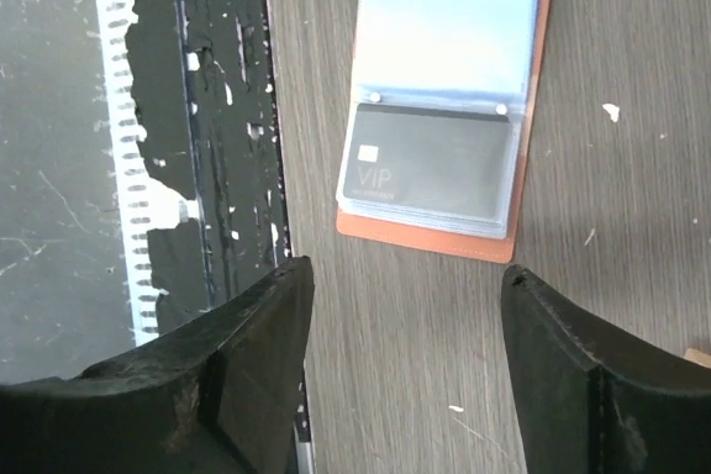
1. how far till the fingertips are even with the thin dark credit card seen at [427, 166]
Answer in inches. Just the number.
4.6
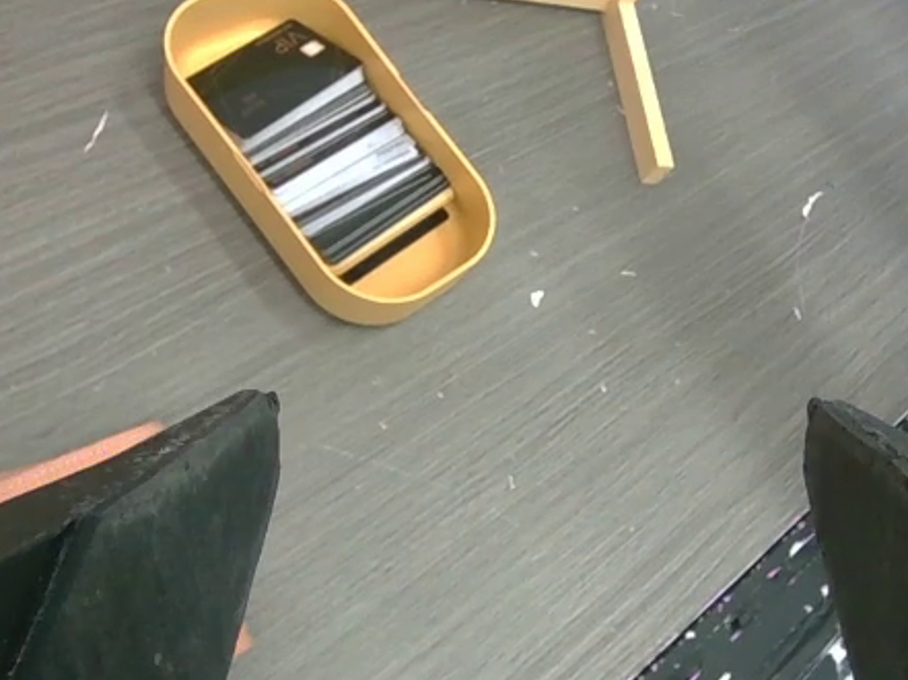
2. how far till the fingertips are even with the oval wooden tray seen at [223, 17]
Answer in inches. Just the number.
12.8
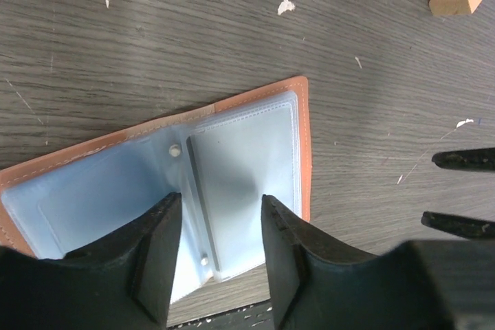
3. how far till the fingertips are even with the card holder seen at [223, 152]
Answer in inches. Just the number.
0.6
